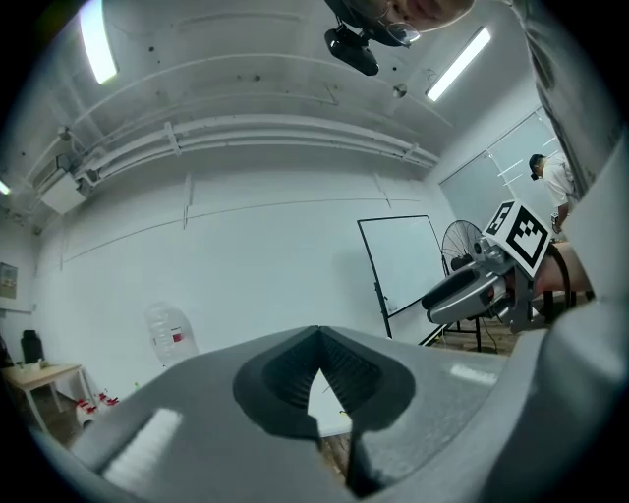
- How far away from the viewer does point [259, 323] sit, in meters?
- 1.11 m
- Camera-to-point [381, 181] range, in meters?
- 2.02 m
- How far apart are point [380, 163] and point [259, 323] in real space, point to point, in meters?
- 2.83 m
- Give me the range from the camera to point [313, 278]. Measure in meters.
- 1.33 m
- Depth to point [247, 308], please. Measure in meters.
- 1.11 m
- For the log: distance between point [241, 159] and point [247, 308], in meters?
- 1.66 m
